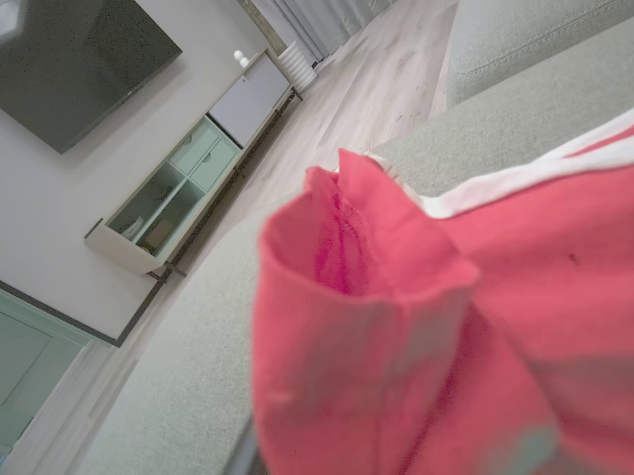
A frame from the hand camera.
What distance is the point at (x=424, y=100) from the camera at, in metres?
Roughly 1.269 m

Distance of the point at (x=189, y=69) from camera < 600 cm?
Yes

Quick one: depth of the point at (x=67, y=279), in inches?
Roughly 72.7 in

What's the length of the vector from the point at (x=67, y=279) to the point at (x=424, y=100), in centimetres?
Roughly 202.6 cm

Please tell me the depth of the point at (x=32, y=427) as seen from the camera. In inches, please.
Roughly 82.7 in

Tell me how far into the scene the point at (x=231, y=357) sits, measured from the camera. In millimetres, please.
Roughly 266 mm

